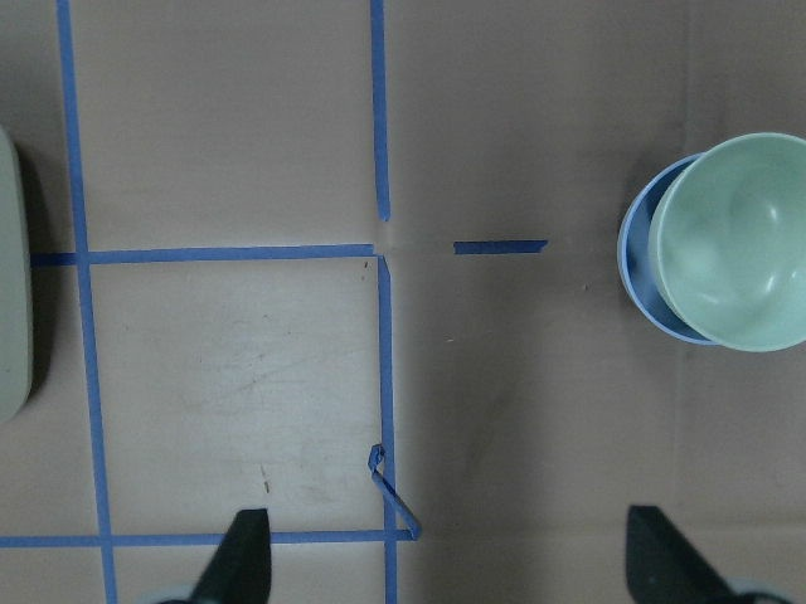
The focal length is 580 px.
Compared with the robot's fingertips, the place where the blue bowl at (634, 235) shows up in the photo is higher.
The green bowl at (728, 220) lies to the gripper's right.
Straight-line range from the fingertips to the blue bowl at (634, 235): 31 cm.
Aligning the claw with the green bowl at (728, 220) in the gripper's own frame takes 23 cm to the right and 9 cm up.
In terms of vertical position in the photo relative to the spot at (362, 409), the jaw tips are further down.
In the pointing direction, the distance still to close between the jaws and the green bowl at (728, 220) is 29 cm.
